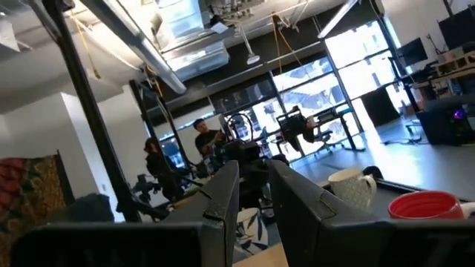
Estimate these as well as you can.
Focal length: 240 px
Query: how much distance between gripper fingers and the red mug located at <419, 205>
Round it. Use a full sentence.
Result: Distance from the claw tips to the red mug located at <419, 205> is estimated at 40 centimeters.
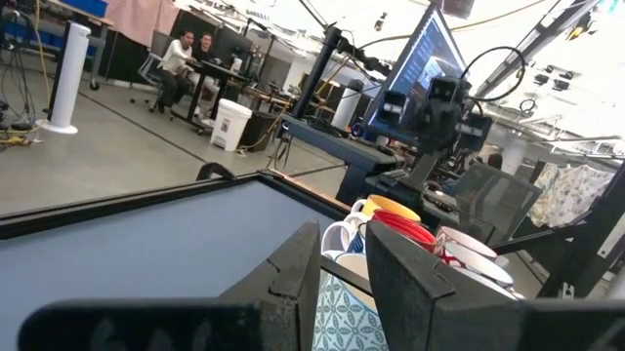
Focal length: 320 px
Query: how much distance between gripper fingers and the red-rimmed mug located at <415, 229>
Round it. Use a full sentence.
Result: Distance from the claw tips to the red-rimmed mug located at <415, 229> is estimated at 34 centimeters.
